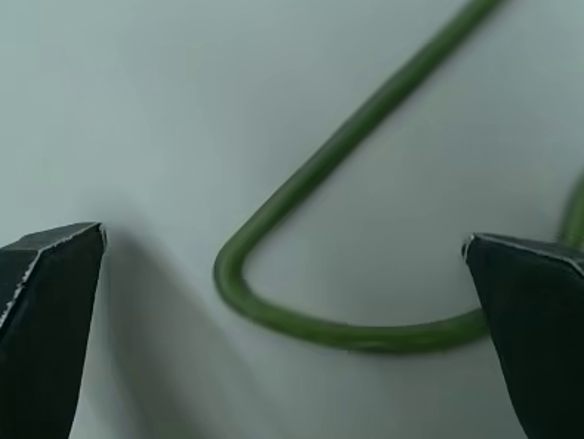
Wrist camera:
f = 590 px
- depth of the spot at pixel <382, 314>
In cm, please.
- Maybe 10.1 centimetres.
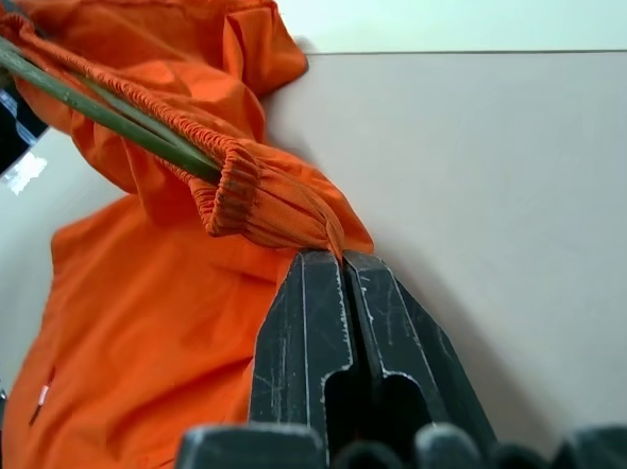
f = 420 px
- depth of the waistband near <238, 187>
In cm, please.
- Maybe 9.8 centimetres.
